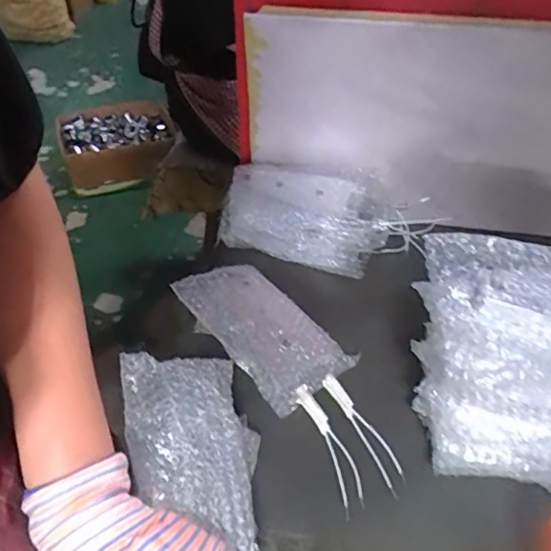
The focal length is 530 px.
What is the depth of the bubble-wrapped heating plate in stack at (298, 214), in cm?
61.7
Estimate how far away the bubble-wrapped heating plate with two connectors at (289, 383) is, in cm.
47.8
